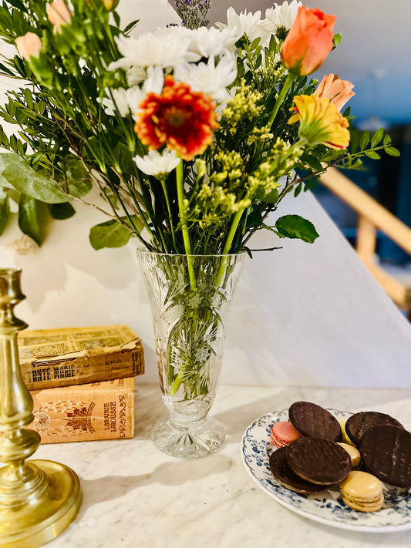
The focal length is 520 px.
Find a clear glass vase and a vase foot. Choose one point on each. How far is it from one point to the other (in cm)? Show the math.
Clear glass vase: at (189, 343), depth ≈ 59.1 cm
Vase foot: at (190, 438), depth ≈ 63.2 cm
Offset in the image plane ≈ 12.2 cm
Depth offset = 63.2 − 59.1 = 4.1 cm
Total distance = √(offset in the image plane² + depth offset²) = √(12.2² + 4.1²) = 12.9 cm
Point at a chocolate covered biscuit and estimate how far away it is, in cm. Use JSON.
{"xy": [318, 460], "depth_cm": 52.6}
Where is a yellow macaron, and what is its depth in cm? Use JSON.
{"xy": [362, 492], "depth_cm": 50.9}
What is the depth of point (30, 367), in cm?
62.4
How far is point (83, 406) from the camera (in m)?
0.627
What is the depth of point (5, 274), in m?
0.449
